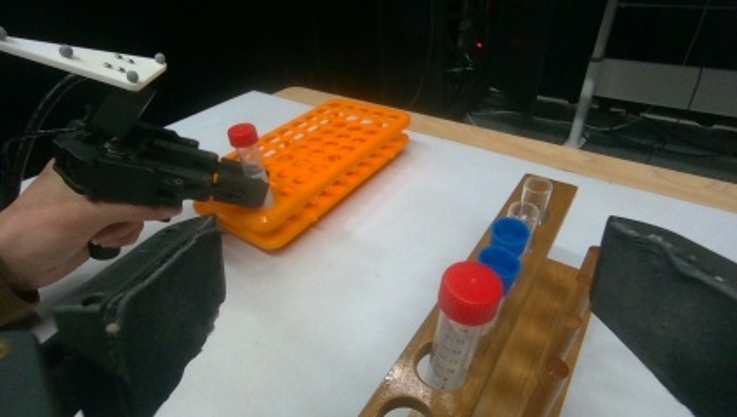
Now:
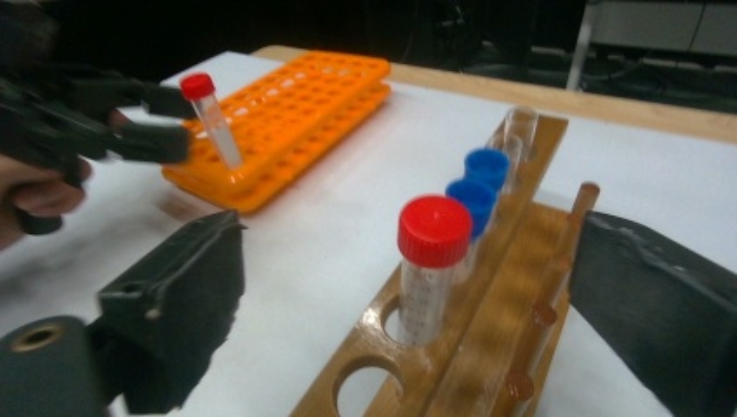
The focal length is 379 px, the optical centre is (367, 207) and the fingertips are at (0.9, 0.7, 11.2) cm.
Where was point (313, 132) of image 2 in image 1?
[338, 177]
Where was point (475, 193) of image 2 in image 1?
[503, 260]
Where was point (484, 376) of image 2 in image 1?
out of view
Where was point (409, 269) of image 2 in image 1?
[446, 323]
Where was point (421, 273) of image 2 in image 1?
[457, 328]
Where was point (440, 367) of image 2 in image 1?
[467, 412]
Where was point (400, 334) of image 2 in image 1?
[431, 378]
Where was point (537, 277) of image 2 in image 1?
[547, 328]
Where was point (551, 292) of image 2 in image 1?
[562, 346]
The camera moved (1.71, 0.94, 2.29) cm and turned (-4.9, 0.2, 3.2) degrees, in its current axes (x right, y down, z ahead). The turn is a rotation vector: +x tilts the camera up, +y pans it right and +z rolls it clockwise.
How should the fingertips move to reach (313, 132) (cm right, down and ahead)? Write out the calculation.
In image 1: (338, 177)
Lens distortion: small
With the camera's turn undone = (338, 177) rotated by (4.9, -0.2, -3.2) degrees = (334, 146)
Parallax in x = 334 - 313 = 21 px
Pixels from centre = 334 - 367 = -33 px
Depth = (focal length * move right - pixels from centre * move ahead) / parallax = (379 * 1.71 - (-33) * 2.29) / 21 = (648.09 - (-75.57)) / 21 = 723.66 / 21 = 34.5 cm
Right of the camera = (x - centre x) * depth / focal length = (313 - 367) * 34.5 / 379 = -4.9 cm
Down from the camera = (y - centre y) * depth / focal length = (132 - 207) * 34.5 / 379 = -6.8 cm
From the fingertips = (right, down, depth) - fingertips = (-4.9, -6.8, 34.5) - (0.9, 0.7, 11.2) = (-5.8, -7.5, 23.3) cm
Between the fingers? no
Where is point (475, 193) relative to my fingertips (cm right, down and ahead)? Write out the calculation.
In image 1: (503, 260)
Lens distortion: small
With the camera's turn undone = (503, 260) rotated by (4.9, -0.2, -3.2) degrees = (502, 220)
Parallax in x = 502 - 475 = 27 px
Pixels from centre = 502 - 367 = 135 px
Depth = (focal length * move right - pixels from centre * move ahead) / parallax = (379 * 1.71 - 135 * 2.29) / 27 = (648.09 - 309.15) / 27 = 338.94 / 27 = 12.6 cm
Right of the camera = (x - centre x) * depth / focal length = (475 - 367) * 12.6 / 379 = 3.6 cm
Down from the camera = (y - centre y) * depth / focal length = (193 - 207) * 12.6 / 379 = -0.5 cm
From the fingertips = (right, down, depth) - fingertips = (3.6, -0.5, 12.6) - (0.9, 0.7, 11.2) = (2.7, -1.2, 1.4) cm
Between the fingers? no
